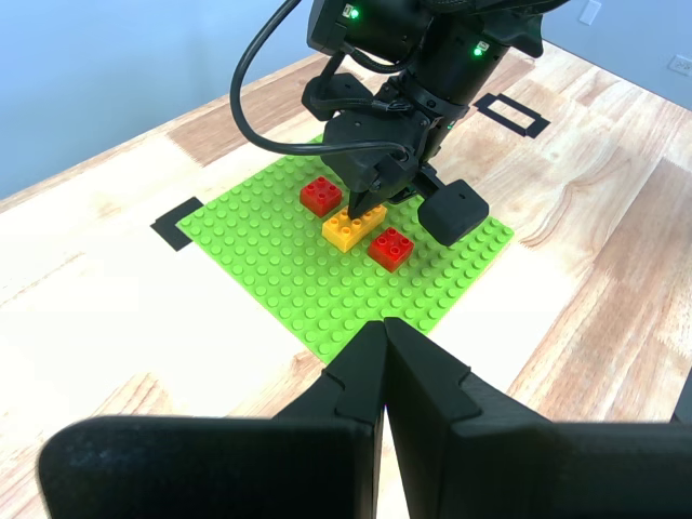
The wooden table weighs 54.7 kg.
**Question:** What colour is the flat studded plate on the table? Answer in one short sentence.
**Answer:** The studded plate is bright green.

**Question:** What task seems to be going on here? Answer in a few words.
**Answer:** Robot arms handling toy bricks

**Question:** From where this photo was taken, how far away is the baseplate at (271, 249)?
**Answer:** The baseplate at (271, 249) is at a depth of 420 mm.

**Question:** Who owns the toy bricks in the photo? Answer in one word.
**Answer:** Unknown

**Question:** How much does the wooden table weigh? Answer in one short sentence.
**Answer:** The wooden table weighs 54.7 kg.

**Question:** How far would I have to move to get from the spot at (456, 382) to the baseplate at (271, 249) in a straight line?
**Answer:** The actual distance between the spot at (456, 382) and the baseplate at (271, 249) is close to 363 mm.

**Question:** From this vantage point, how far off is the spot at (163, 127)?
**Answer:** Relative to the camera, the spot at (163, 127) sits at a depth of 512 mm.

